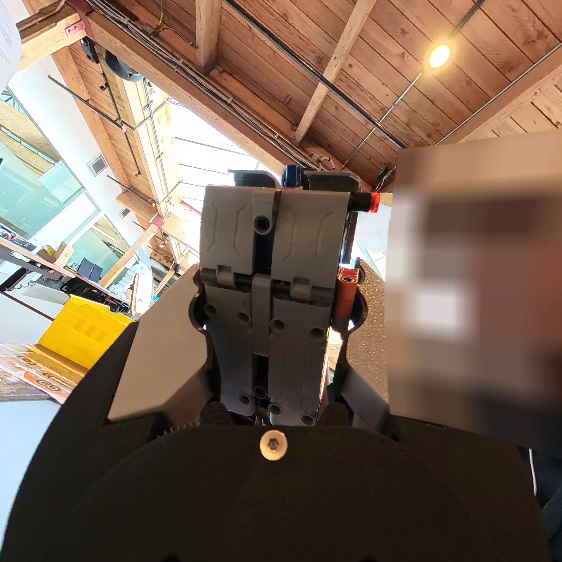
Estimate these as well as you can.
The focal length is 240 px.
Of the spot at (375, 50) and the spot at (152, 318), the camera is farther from the spot at (375, 50).
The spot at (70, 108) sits 4.09 meters from the camera.
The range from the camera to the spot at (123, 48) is 2.43 meters.
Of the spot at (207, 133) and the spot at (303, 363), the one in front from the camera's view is the spot at (303, 363).
